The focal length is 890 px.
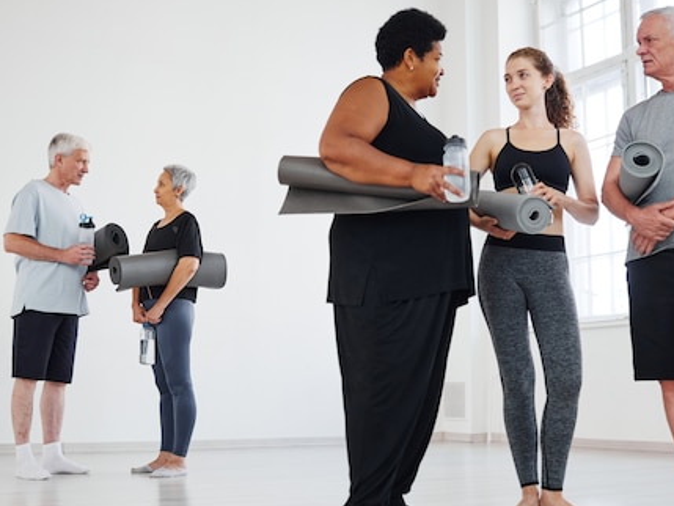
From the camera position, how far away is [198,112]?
259 inches

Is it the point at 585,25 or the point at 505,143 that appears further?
the point at 585,25

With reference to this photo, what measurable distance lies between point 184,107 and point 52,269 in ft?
8.98

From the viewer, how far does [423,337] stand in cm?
206

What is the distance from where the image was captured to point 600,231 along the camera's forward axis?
247 inches

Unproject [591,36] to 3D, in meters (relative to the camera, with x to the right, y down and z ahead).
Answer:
(1.88, -1.60, 6.55)

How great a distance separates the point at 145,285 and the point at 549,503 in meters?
2.19

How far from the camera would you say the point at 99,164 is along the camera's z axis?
6.19 m

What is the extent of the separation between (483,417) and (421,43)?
491 centimetres

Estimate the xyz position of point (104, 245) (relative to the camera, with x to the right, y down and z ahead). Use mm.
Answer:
(-1057, -31, 4108)

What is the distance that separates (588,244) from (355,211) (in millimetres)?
4726

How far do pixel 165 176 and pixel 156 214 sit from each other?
2.12m

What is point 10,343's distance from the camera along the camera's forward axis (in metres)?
5.76

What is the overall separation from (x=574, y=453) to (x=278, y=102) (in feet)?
11.2

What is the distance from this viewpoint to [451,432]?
6834mm

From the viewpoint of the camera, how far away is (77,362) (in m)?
5.97

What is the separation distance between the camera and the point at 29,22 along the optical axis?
6150 millimetres

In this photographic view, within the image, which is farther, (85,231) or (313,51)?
(313,51)

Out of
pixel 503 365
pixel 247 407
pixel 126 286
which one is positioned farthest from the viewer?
pixel 247 407

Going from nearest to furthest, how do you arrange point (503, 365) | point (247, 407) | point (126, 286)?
point (503, 365) → point (126, 286) → point (247, 407)

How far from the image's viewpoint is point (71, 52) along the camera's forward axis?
6.24 m

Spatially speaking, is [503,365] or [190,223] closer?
[503,365]

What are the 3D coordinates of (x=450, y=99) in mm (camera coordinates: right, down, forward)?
(925, -1250, 7271)
